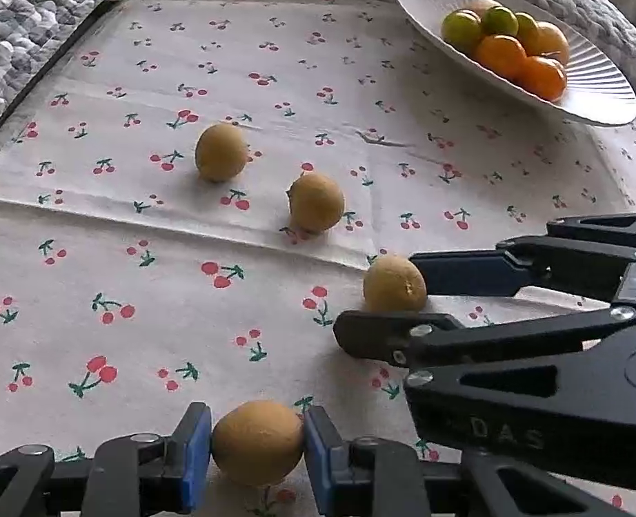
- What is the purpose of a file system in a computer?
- A file system organises how data is stored on, and retrieved from, a storage device.
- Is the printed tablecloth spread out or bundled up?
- The printed tablecloth is spread out, with some creases in it.
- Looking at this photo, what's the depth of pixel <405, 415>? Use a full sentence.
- From the lens, pixel <405, 415> is about 18.7 cm away.
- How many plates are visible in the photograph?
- There is one plate visible in the photograph.
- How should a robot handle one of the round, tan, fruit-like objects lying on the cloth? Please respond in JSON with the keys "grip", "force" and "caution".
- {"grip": "close the jaws evenly on opposite sides", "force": "gentle", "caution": "it may roll if it is nudged off-centre"}
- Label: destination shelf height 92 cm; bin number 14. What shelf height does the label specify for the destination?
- The label specifies a destination shelf height of 92 cm.
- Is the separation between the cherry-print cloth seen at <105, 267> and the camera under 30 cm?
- yes
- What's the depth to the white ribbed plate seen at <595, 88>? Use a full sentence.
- Seen from the camera, the white ribbed plate seen at <595, 88> lies at a depth of 36.9 cm.
